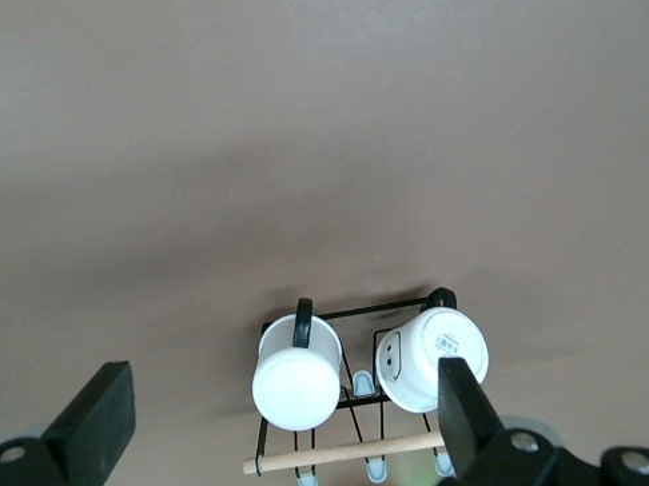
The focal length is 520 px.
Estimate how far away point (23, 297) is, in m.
0.637
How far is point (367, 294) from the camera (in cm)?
63.7
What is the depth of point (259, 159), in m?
0.602
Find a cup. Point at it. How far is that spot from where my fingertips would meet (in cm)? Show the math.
Where the fingertips would meet: pixel (287, 367), depth: about 16.4 cm
Cup: pixel (295, 381), depth: about 50.0 cm
Forward = object depth - fingertip depth = 50.0 - 16.4 = 33.6 cm
Right of the fingertips: about -1.4 cm
Down from the fingertips: about 13.6 cm
Distance = sqrt(forward^2 + right^2 + down^2) = sqrt(33.6^2 + (-1.4)^2 + 13.6^2) = 36.3 cm
